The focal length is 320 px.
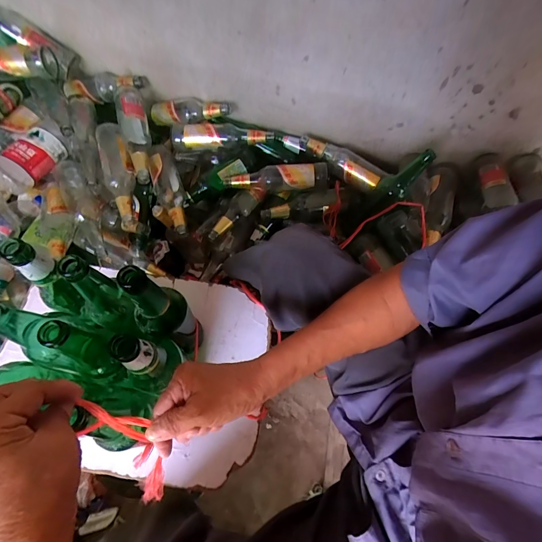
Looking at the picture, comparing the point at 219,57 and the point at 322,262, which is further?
the point at 219,57

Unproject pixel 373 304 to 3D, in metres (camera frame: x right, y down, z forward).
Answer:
(0.115, 0.038, 0.357)

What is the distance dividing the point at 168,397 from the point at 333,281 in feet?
0.775

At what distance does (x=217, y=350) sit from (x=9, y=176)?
0.669 m

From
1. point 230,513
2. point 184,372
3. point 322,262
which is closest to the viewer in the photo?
point 184,372

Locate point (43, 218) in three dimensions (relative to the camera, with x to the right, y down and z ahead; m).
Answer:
(-0.515, -0.118, 0.718)

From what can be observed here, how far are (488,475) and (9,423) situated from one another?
0.337 meters

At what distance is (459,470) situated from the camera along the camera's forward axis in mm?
254

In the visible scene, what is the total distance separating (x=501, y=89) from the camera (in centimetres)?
63.3

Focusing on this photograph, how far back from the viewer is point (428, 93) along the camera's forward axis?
2.232ft

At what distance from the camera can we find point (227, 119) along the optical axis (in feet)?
2.651

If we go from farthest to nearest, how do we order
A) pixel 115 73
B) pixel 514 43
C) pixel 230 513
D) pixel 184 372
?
pixel 115 73
pixel 230 513
pixel 514 43
pixel 184 372

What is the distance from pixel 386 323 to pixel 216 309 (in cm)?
32.2

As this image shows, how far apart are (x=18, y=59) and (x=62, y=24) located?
12.7 cm

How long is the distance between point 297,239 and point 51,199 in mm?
659

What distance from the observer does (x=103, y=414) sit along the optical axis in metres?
0.298

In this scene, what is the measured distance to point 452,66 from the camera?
0.641 metres

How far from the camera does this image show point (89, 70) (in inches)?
31.71

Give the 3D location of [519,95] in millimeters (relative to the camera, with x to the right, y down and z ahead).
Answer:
(499, -351, 636)

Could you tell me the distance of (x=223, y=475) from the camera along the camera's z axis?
1.575 ft

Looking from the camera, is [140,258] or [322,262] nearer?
[322,262]

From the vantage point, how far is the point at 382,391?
0.434 metres

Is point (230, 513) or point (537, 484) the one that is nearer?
point (537, 484)
